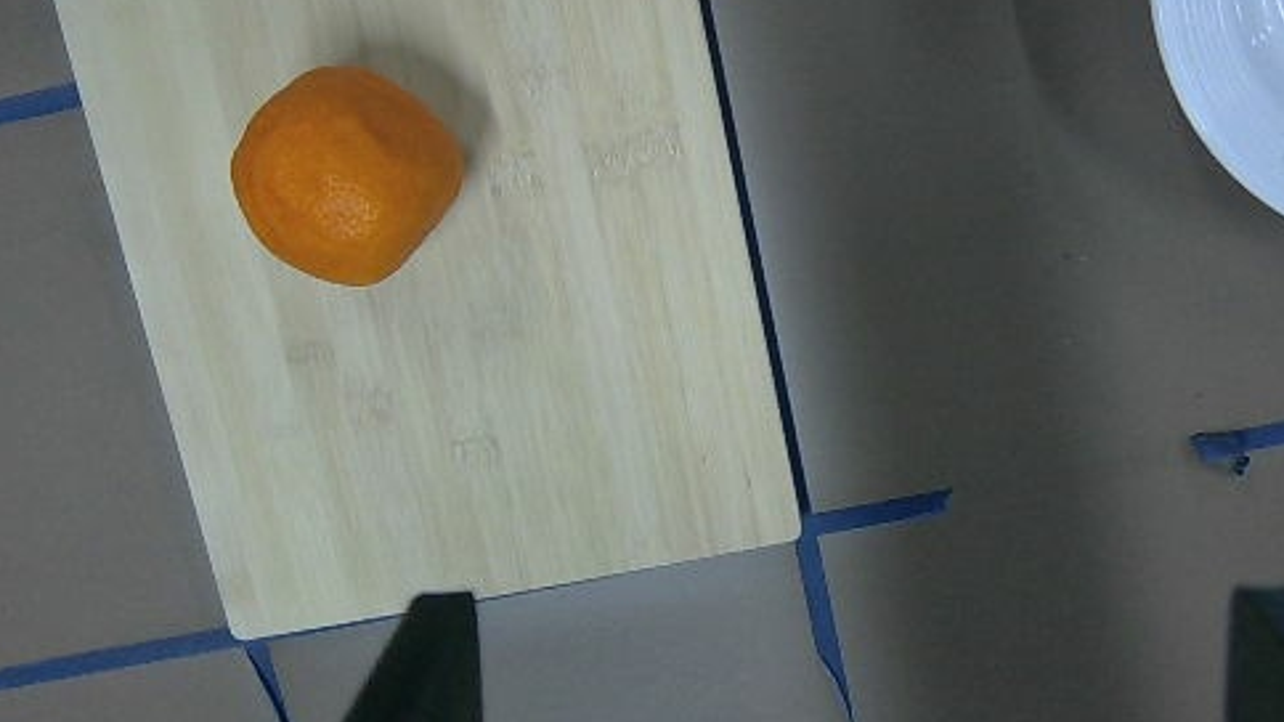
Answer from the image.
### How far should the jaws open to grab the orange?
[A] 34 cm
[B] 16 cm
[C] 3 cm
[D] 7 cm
[D] 7 cm

